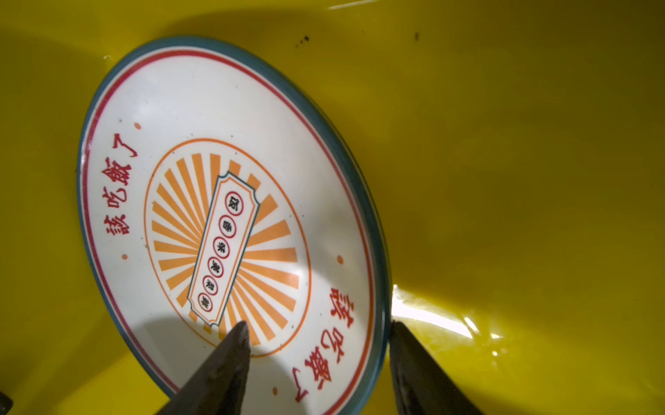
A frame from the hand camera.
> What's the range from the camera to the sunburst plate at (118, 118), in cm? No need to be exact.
13 cm
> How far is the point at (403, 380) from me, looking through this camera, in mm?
80 mm
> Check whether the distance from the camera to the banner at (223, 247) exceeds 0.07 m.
Yes
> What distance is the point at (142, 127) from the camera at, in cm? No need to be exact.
13 cm
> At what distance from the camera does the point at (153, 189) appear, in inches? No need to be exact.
6 in
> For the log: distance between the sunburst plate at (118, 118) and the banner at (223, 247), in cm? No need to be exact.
9 cm
